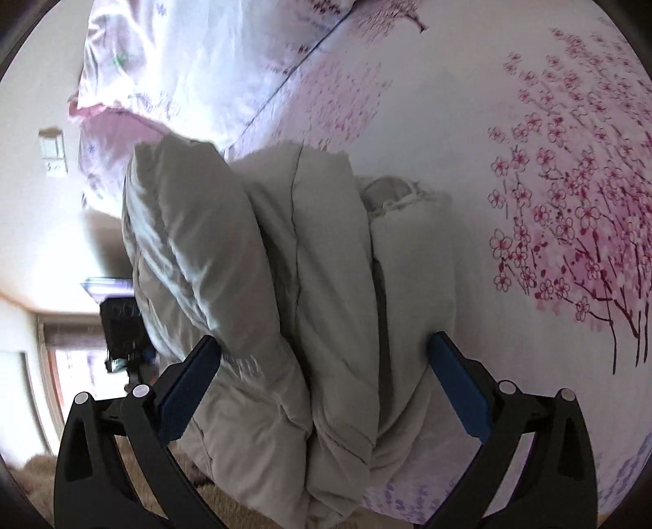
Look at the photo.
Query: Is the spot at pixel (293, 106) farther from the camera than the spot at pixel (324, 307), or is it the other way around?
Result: the spot at pixel (293, 106)
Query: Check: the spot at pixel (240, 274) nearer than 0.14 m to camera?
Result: yep
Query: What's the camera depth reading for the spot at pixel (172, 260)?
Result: 0.092 m
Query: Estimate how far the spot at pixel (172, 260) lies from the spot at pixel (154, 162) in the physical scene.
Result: 0.042 m
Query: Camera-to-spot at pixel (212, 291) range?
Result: 0.088 m
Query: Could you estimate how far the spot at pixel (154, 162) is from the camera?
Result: 0.079 m
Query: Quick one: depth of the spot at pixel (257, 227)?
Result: 0.096 m
